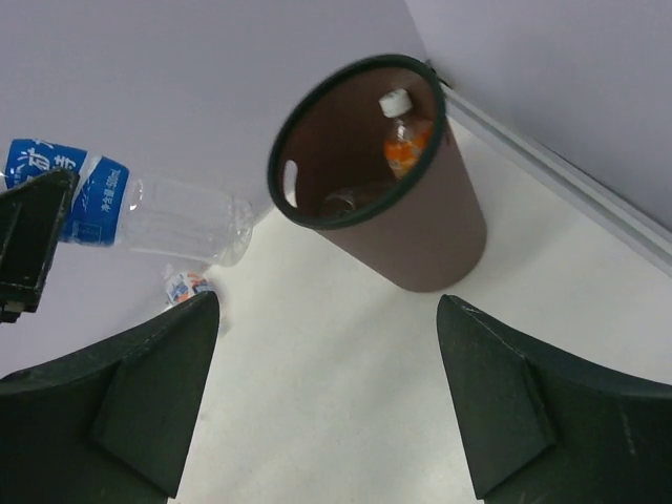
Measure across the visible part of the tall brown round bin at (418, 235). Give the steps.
Real size ≈ 17.3 cm
Edges: (283, 213), (460, 155)
Size in pixels = sqrt((460 - 283)^2 + (213 - 155)^2) = 186 px
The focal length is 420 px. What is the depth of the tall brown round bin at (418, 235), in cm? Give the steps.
Distance = focal length * real size / size in pixels = 420 * 17.3 / 186 = 39.1 cm
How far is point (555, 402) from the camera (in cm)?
7.1
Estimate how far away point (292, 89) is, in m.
0.67
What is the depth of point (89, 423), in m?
0.07
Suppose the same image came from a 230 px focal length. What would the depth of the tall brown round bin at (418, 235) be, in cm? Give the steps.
Distance = focal length * real size / size in pixels = 230 * 17.3 / 186 = 21.4 cm
